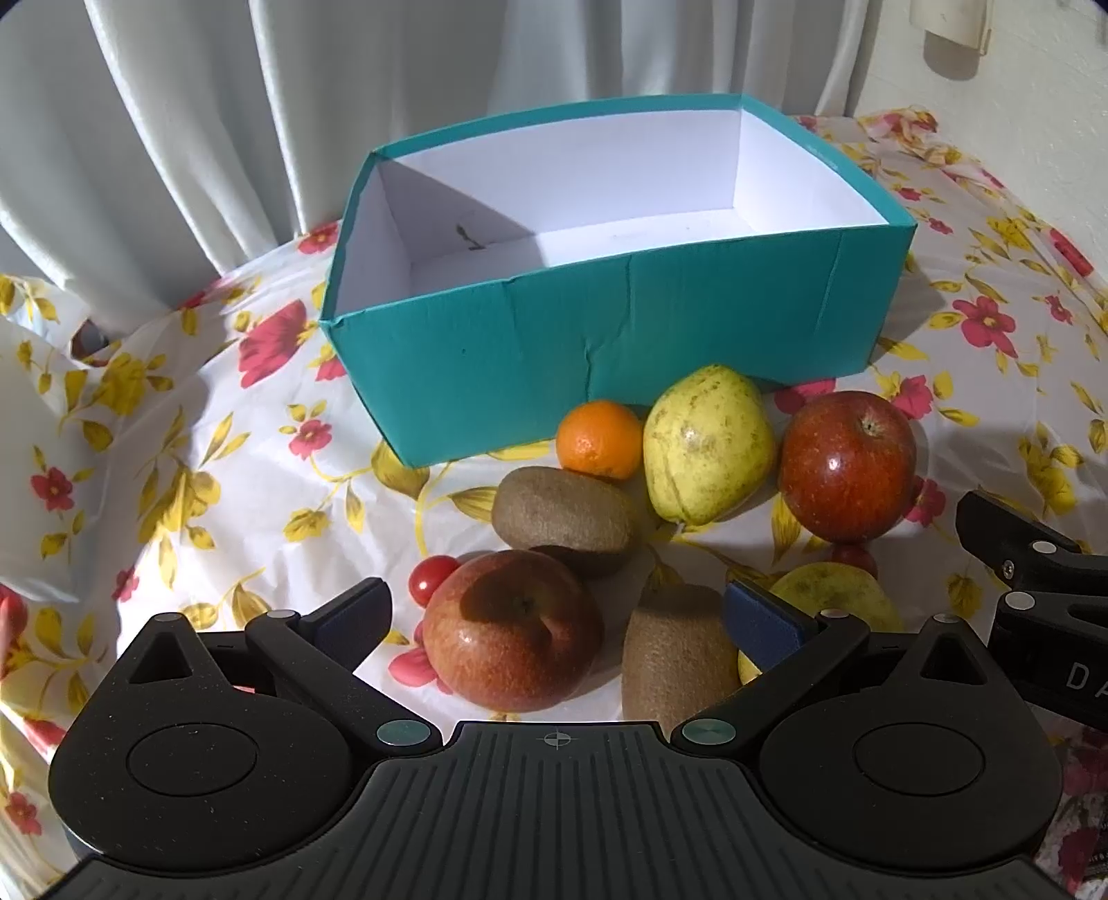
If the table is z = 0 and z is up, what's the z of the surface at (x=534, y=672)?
4.2 centimeters
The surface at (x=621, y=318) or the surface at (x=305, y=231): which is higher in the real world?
the surface at (x=621, y=318)
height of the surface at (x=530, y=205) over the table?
2.7 centimeters
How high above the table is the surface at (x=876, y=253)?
9.2 centimeters
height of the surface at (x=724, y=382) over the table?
5.6 centimeters
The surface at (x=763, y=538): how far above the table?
0.0 centimeters
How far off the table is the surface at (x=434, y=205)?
4.6 centimeters
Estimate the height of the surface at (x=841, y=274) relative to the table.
8.1 centimeters
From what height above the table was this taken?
22.4 centimeters
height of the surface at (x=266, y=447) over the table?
0.0 centimeters
